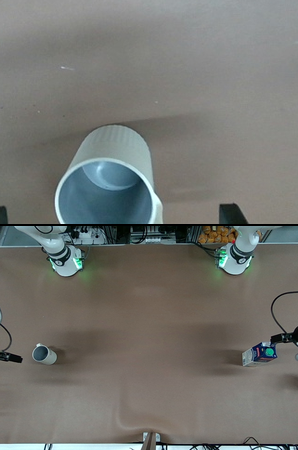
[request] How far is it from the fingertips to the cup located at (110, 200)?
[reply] 218 millimeters
